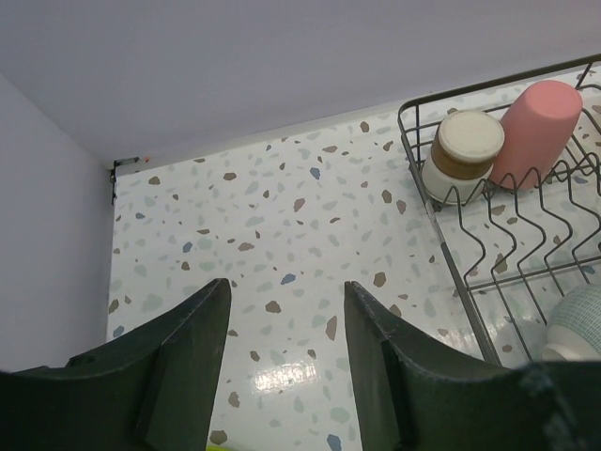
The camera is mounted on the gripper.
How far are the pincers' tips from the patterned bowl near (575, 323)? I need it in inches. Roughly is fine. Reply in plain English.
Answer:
Distance from the fingertips to the patterned bowl near (575, 323): 11 in.
